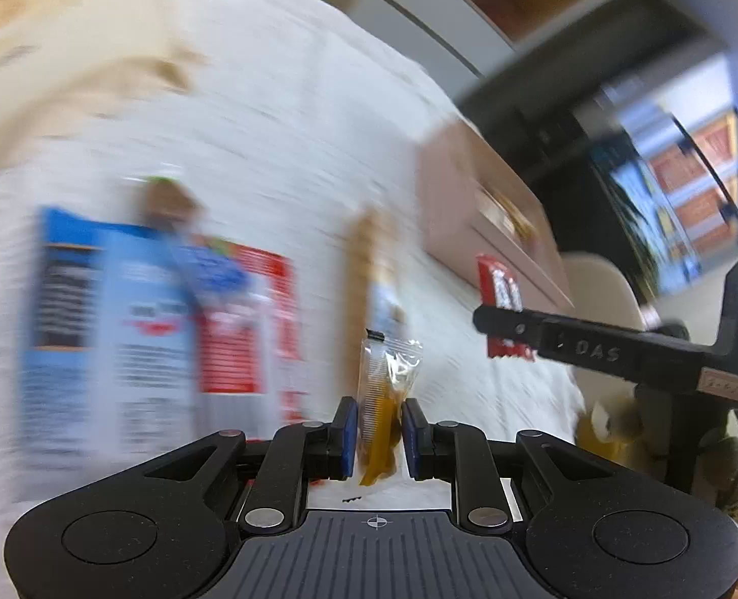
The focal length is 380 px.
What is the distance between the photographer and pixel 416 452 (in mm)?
98

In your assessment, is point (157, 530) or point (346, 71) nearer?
point (157, 530)

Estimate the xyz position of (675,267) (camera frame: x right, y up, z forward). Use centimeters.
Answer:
(180.0, 21.4, 168.3)

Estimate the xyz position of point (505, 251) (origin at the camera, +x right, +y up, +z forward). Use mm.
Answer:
(133, 47, 353)

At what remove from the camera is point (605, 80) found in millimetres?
2324

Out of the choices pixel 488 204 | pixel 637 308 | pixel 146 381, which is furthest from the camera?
pixel 637 308

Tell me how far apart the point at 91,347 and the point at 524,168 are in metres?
2.568

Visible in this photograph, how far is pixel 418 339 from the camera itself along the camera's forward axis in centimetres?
30.6

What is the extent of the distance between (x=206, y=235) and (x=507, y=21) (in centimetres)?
166.2

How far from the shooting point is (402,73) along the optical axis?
1.881ft

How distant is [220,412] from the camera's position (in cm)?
17.6

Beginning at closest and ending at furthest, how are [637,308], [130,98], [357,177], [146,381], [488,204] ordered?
[146,381] < [130,98] < [357,177] < [488,204] < [637,308]

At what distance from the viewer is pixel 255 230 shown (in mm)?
241

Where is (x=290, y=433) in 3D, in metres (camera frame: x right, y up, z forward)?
(-0.021, -0.035, 0.094)

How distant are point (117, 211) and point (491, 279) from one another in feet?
0.776

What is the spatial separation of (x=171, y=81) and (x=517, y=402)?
0.449 meters

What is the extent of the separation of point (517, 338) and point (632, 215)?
228.5cm

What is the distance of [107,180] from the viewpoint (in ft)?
0.580

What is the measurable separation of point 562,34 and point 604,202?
5.366ft

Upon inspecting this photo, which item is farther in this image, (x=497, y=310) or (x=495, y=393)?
(x=495, y=393)

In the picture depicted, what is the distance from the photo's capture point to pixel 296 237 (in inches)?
10.35

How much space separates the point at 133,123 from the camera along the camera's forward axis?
20.2 centimetres

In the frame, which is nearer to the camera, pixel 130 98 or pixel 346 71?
pixel 130 98
